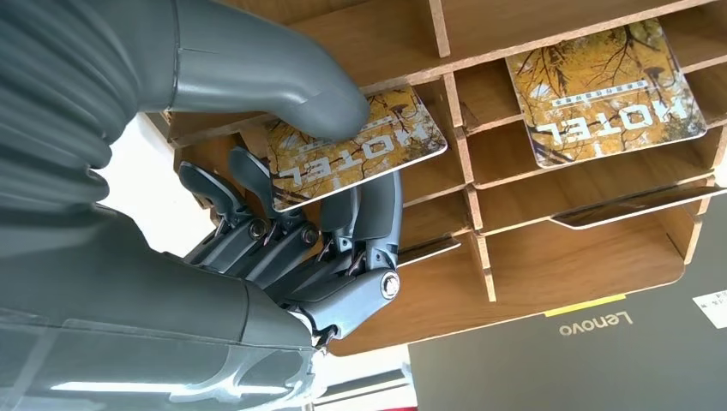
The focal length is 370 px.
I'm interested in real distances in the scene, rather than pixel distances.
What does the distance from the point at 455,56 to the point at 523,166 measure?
0.052 meters

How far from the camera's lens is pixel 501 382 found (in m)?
0.324

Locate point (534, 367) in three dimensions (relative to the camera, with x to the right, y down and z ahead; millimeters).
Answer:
(151, 138, 322)

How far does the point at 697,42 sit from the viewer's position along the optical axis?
0.127 m

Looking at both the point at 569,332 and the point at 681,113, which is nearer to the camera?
the point at 681,113

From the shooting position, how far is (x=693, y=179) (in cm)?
14.6

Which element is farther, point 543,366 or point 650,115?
point 543,366

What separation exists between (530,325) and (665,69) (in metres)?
0.277

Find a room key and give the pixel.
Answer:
[356, 150]

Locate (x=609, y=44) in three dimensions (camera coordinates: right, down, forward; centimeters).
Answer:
(8.8, -5.9, 13.0)

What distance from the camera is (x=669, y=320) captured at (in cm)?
30.2

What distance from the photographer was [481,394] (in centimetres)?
32.5

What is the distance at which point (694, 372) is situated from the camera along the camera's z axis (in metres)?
0.275

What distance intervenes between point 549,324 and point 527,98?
28.0cm

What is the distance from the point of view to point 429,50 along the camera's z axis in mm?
117

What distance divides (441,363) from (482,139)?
0.904 ft

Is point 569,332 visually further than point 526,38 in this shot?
Yes

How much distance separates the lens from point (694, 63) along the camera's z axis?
0.125m
